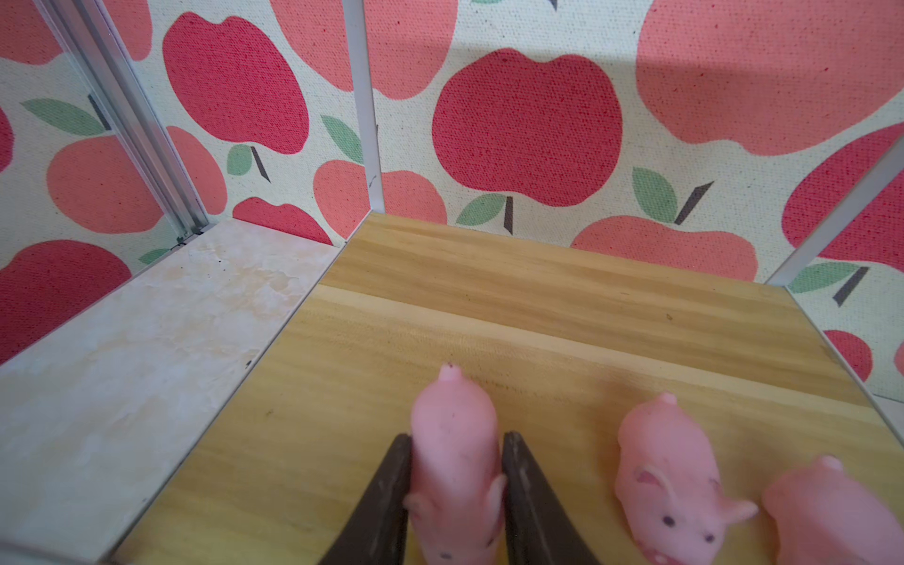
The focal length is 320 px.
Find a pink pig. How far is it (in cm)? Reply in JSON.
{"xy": [453, 429], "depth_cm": 8.3}
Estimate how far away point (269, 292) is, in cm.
40.4
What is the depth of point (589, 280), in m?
0.207
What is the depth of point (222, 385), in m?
0.312
